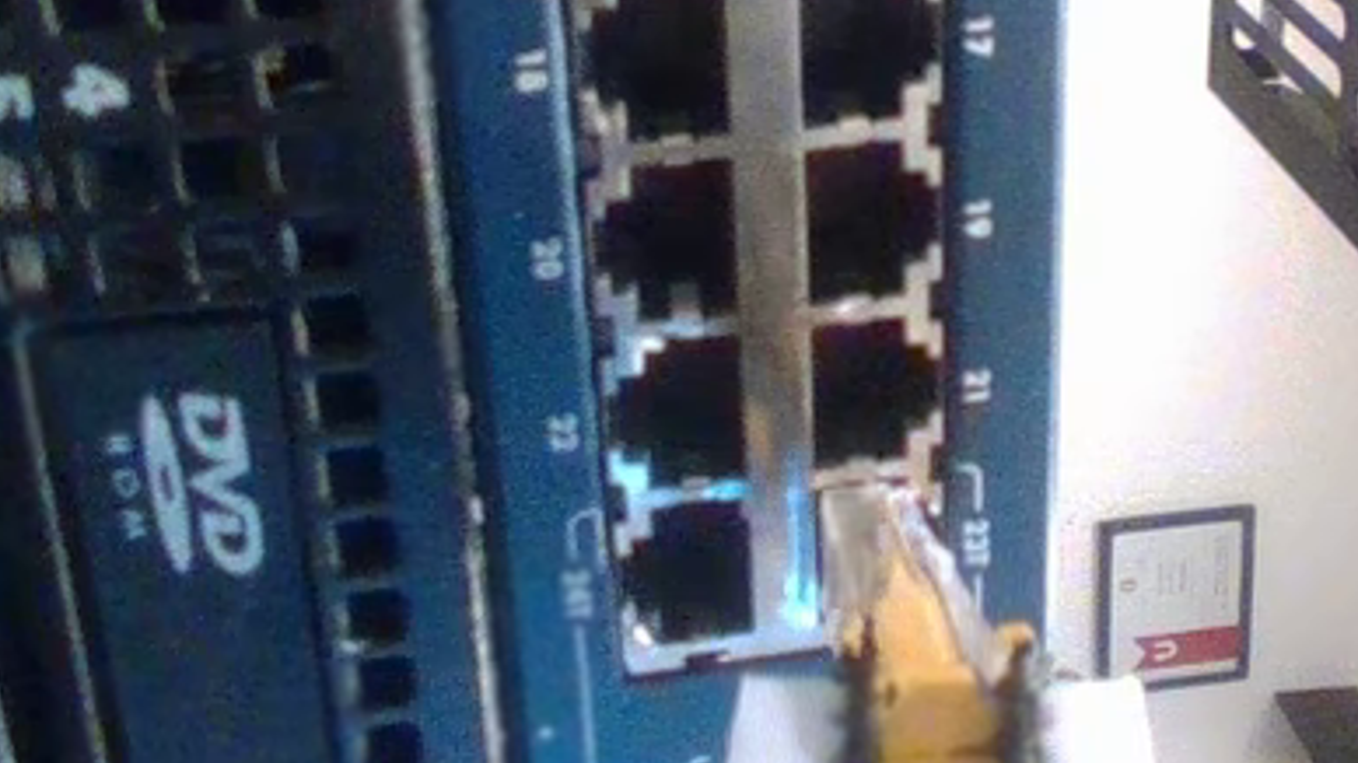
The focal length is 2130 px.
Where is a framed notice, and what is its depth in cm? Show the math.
Location: (1174, 593)
Opposite edges: (1097, 596), (1251, 596)
Apparent span = 1251 - 1097 = 154 px
Physical span ≈ 28.6 cm
Distance from the camera = focal length · physical span / apparent span = 2130 · 28.6 / 154 = 395.6 cm
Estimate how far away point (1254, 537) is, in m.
3.788
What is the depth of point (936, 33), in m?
0.151
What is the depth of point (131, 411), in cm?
13.7
